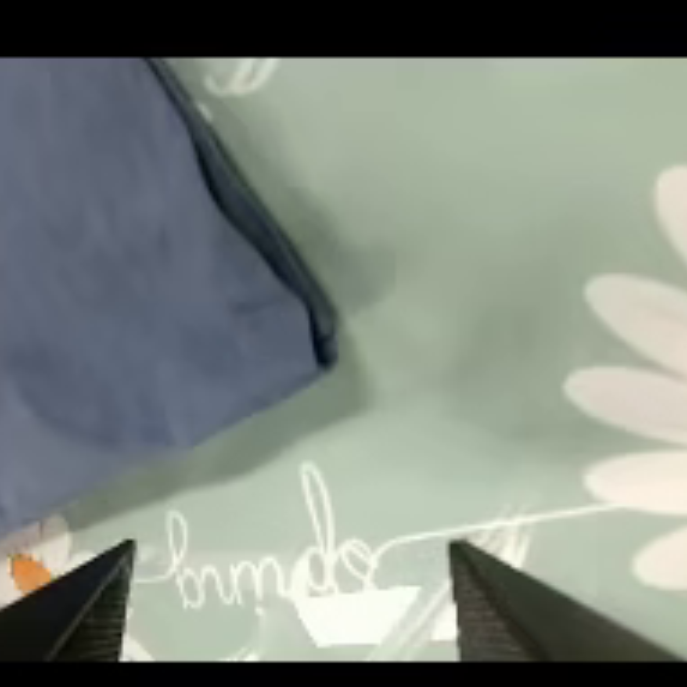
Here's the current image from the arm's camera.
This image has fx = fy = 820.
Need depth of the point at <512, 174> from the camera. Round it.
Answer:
Looks like 16 centimeters.
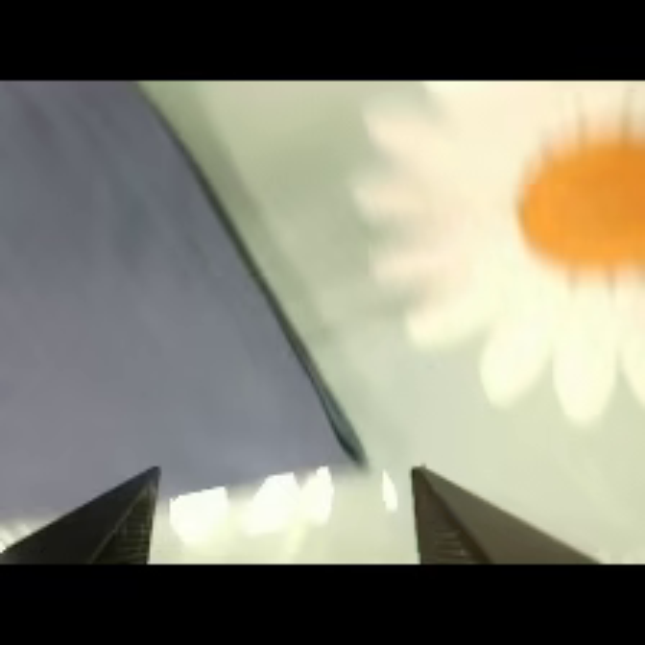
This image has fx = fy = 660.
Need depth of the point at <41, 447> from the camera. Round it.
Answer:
Looks like 31 centimeters.
